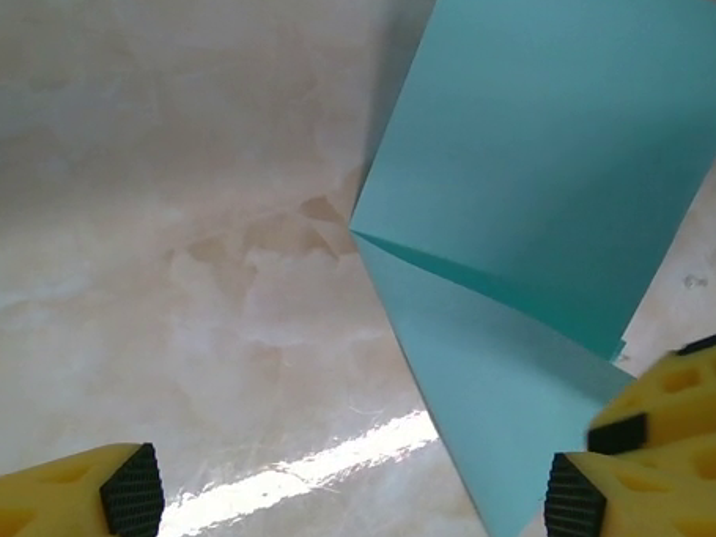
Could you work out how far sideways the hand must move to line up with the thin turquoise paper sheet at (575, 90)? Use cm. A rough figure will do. To be in line with the thin turquoise paper sheet at (575, 90), the fingertips should slide 7 centimeters to the right.
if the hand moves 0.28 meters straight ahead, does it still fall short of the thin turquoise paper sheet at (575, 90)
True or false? false
